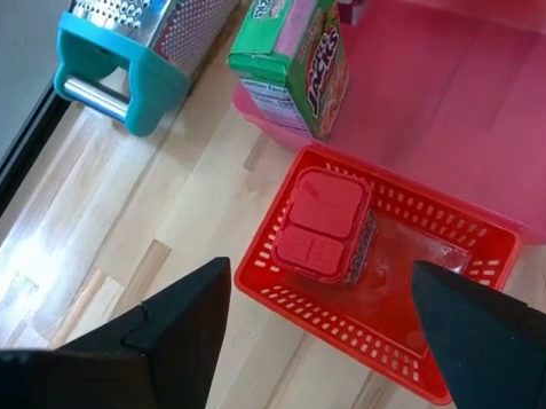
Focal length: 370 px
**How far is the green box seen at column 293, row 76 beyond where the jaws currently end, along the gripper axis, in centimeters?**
~14.4 cm

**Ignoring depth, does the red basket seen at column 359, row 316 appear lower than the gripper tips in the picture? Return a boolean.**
True

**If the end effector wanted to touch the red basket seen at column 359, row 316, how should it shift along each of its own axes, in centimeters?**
Right: 4.4 cm, down: 11.7 cm and forward: 14.1 cm

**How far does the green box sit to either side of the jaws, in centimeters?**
Left: 0.7 cm

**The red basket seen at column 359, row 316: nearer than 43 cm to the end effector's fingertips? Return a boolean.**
True

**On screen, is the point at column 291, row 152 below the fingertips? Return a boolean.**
False

